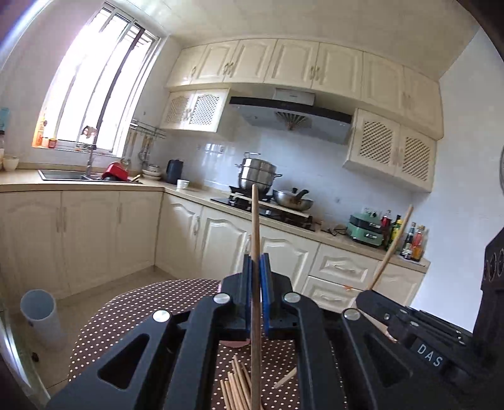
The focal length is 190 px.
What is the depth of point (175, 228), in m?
1.433
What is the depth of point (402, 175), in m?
1.120
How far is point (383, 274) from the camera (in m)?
0.984
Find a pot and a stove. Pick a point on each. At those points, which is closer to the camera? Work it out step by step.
Pot: pixel (293, 200), depth ≈ 130.0 cm
Stove: pixel (240, 200), depth ≈ 148.6 cm
Comparison: 130.0 < 148.6
Closer: pot
